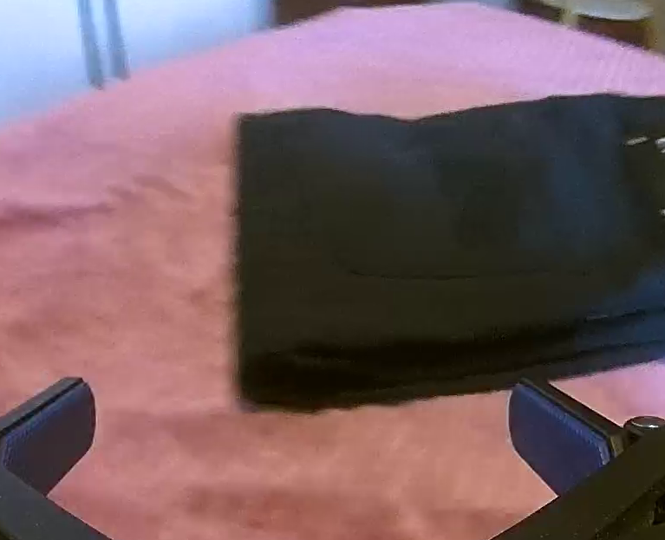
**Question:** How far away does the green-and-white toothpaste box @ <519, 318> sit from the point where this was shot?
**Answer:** Not in the image

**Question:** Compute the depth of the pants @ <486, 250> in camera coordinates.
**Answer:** 15.2 inches

